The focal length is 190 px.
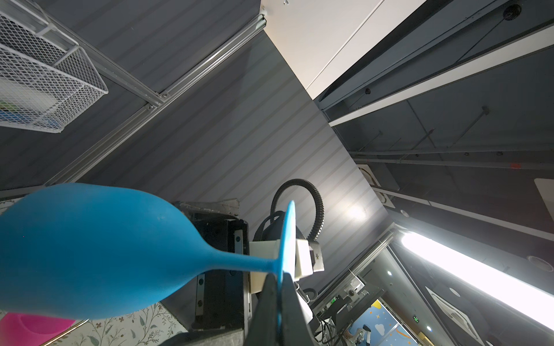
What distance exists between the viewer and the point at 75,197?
11.2 cm

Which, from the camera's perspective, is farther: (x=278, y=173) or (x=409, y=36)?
(x=409, y=36)

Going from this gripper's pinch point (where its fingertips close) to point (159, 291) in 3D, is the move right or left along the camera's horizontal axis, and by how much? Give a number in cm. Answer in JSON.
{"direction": "left", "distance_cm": 6.9}

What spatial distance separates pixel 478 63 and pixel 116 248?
6.136 feet

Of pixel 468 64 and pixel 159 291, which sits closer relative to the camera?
pixel 159 291

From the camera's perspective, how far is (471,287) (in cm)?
57.0

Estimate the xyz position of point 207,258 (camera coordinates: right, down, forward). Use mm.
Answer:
(-43, 49, 120)

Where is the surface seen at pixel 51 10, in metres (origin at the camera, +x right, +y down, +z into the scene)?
(-0.358, -0.241, 0.307)

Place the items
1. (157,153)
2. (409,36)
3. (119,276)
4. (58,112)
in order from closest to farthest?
1. (119,276)
2. (58,112)
3. (157,153)
4. (409,36)

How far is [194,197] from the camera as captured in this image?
0.768 meters

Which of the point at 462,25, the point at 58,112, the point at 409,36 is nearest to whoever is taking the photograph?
the point at 58,112

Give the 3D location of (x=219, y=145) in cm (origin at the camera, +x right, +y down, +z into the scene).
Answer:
(-22.7, -10.3, 76.8)

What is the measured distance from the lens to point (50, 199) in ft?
0.355

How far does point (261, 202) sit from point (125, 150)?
0.544 m

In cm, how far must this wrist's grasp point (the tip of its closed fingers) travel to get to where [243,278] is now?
12.1

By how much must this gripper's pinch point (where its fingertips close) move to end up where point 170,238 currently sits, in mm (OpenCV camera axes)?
(-64, -14, 23)

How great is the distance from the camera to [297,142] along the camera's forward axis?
2.665ft

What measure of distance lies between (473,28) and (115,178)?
113.38 inches

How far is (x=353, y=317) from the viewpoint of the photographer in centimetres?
76.2

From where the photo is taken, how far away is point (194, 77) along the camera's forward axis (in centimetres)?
72.2

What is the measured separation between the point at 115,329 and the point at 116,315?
648 mm

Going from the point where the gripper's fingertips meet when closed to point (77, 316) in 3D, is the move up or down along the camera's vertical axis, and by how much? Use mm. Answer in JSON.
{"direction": "down", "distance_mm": 25}

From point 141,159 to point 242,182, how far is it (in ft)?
1.258

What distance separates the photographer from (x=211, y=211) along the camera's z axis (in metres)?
0.195

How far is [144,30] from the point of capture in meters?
0.448

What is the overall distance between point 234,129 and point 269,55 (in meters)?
0.307

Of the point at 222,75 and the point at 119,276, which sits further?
the point at 222,75
